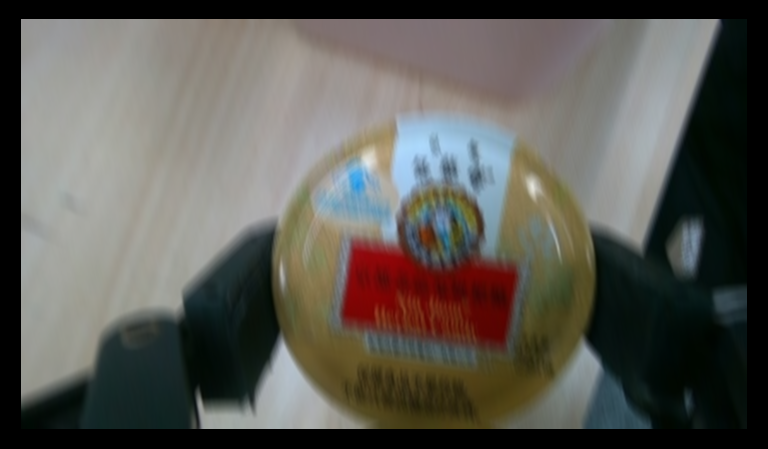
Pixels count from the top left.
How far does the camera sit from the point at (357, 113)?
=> 196mm
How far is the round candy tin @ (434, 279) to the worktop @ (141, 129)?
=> 207mm
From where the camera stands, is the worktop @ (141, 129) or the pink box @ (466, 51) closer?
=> The pink box
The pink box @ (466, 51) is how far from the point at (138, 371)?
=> 164mm
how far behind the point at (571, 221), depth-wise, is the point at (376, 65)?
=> 127mm
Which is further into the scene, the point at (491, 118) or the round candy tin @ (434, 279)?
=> The point at (491, 118)
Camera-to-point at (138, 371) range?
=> 52mm
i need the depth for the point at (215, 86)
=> 202mm
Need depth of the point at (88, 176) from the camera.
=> 205mm
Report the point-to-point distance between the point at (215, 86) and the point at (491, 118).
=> 149mm
